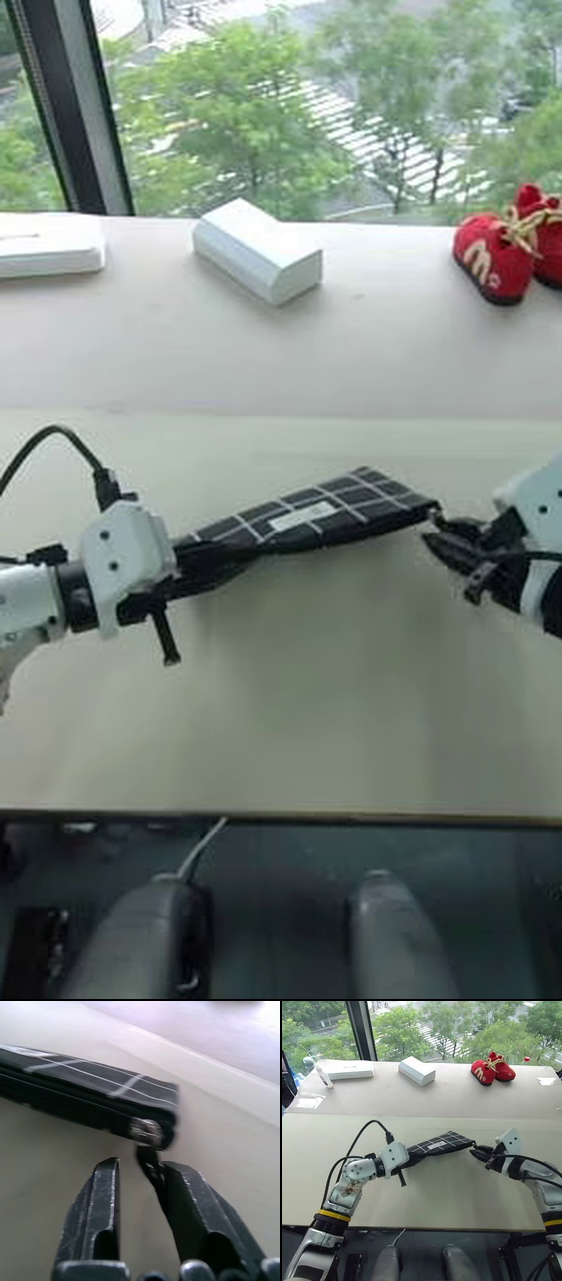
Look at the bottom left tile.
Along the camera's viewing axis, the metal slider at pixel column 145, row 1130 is 9.0 centimeters out.
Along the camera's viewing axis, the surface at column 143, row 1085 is 12.8 centimeters out.
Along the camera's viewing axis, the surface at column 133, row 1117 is 9.1 centimeters out.
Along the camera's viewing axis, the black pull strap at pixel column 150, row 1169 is 9.6 centimeters out.
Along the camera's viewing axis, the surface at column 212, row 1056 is 25.3 centimeters out.
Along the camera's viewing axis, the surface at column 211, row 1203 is 6.7 centimeters out.
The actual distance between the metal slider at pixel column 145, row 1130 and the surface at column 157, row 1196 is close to 2.8 centimeters.
